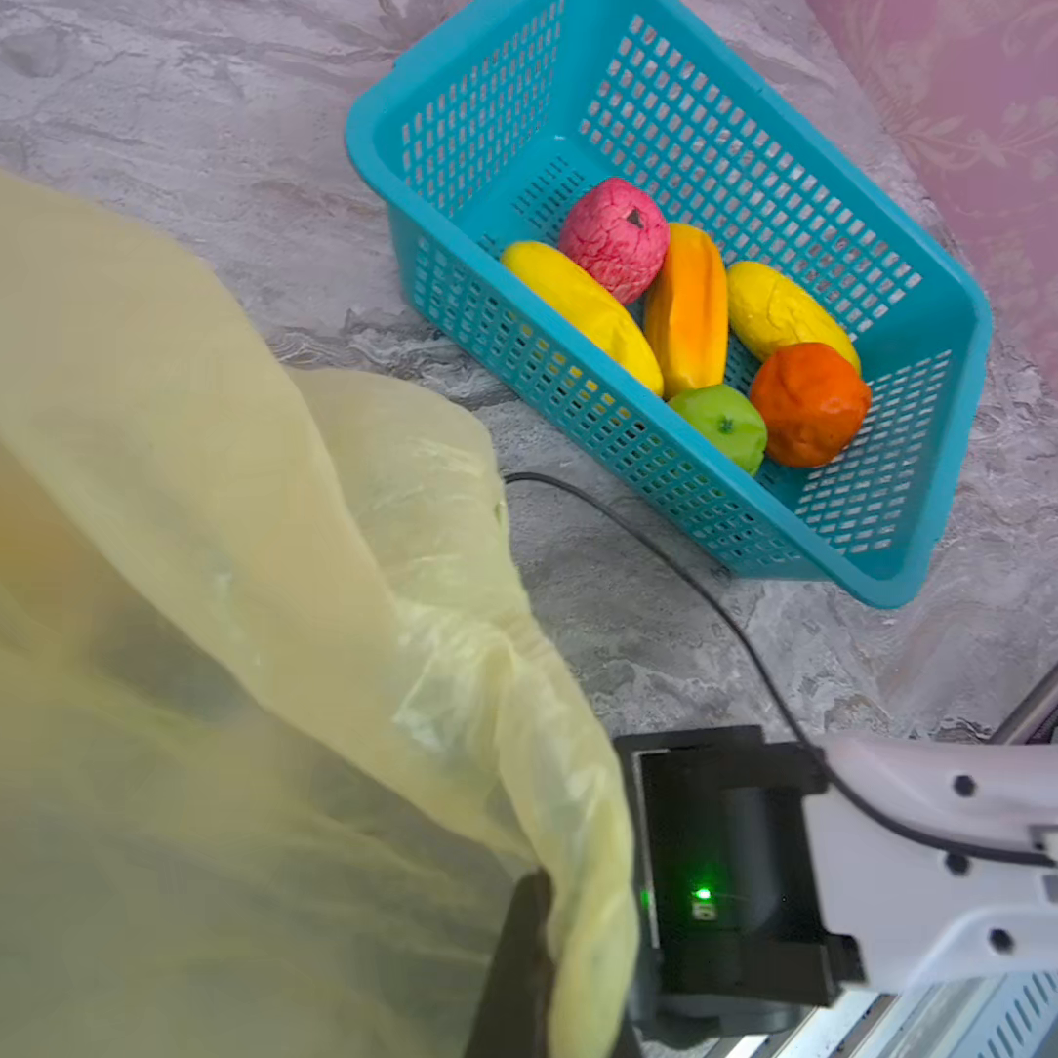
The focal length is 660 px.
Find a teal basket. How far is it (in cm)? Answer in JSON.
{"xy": [572, 85], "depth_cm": 45.7}
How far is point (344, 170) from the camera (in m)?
0.413
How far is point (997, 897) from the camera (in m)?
0.165
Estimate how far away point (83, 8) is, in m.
0.381
